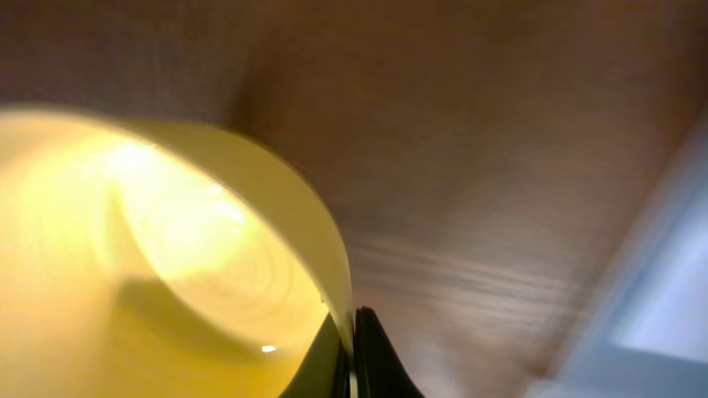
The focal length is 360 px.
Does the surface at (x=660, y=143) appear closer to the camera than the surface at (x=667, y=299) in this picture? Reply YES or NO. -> YES
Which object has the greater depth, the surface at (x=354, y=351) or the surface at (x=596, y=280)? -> the surface at (x=596, y=280)
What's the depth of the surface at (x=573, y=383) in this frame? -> 221 millimetres
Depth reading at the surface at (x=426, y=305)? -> 198 millimetres
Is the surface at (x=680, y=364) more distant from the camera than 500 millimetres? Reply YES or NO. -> NO
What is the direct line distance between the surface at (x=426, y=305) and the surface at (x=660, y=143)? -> 139 millimetres
